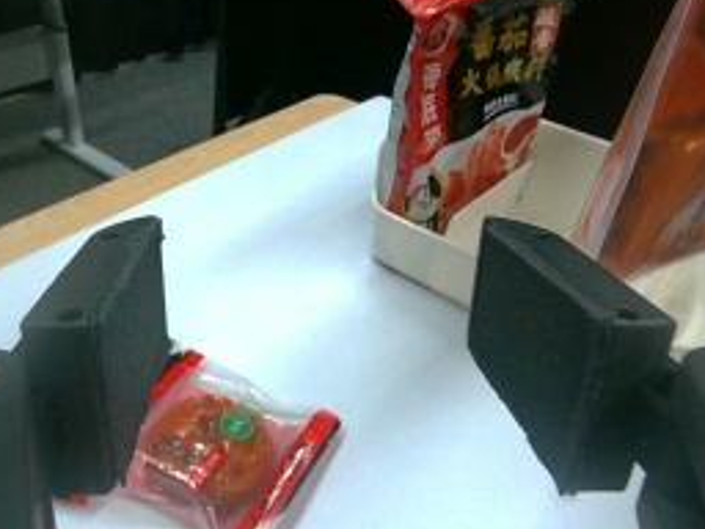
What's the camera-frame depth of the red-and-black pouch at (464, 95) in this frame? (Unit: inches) 16.0 inches
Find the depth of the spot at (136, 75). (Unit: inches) 95.6 inches
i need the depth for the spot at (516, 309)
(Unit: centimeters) 9.9 centimeters
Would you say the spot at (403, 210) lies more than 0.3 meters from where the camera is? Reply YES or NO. YES
